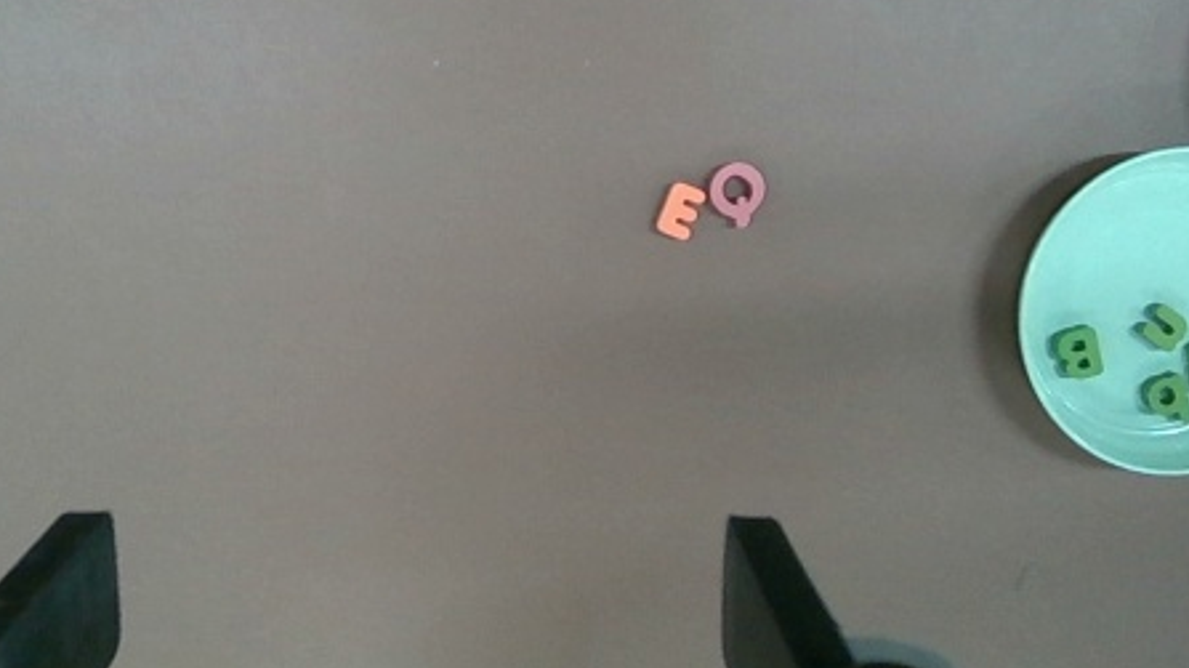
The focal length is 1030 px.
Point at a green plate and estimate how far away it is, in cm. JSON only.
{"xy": [1177, 280], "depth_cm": 63.2}
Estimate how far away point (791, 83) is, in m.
0.621
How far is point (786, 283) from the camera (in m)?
0.630
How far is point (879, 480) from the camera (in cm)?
64.2
